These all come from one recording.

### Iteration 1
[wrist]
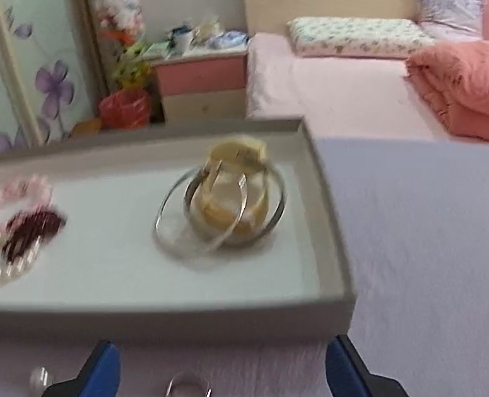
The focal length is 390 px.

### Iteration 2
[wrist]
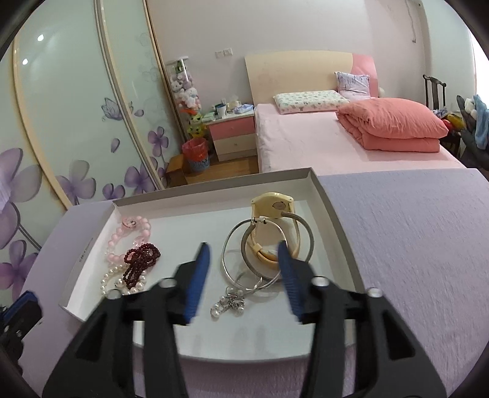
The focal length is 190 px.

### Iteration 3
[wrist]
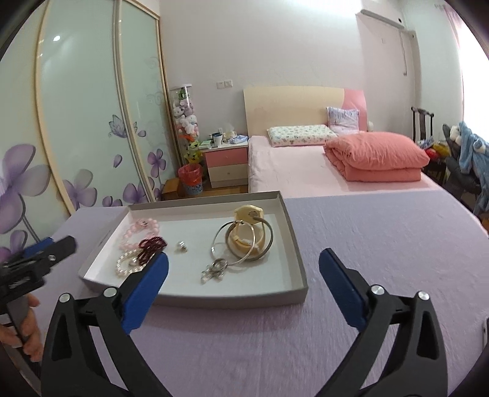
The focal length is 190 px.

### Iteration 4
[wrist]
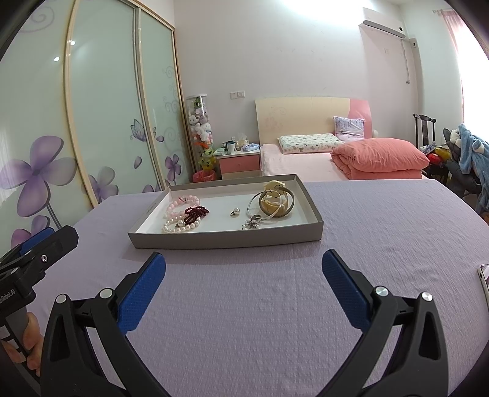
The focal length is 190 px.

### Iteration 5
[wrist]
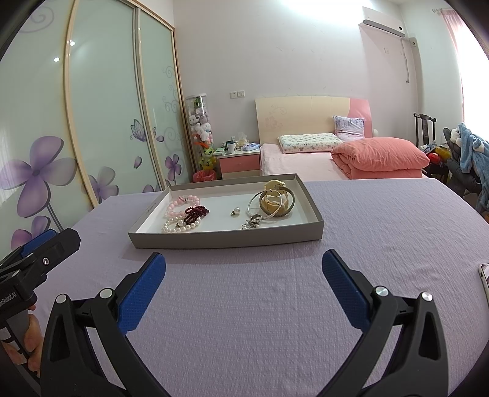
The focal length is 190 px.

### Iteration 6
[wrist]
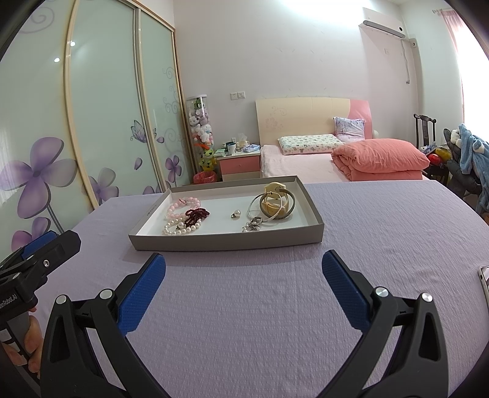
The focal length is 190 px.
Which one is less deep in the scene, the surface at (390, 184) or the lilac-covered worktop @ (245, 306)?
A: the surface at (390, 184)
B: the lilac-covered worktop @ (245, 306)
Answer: B: the lilac-covered worktop @ (245, 306)
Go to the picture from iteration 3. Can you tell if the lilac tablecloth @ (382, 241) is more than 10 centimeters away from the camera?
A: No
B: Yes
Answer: B: Yes
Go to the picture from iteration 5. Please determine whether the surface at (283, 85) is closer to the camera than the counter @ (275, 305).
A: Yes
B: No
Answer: B: No
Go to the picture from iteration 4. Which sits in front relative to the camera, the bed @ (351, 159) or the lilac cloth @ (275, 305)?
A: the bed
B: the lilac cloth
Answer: B: the lilac cloth
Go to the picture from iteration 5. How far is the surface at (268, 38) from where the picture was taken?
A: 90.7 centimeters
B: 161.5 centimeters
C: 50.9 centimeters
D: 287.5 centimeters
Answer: B: 161.5 centimeters
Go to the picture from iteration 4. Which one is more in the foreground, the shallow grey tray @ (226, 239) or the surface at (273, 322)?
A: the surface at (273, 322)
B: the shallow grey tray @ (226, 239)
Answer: A: the surface at (273, 322)
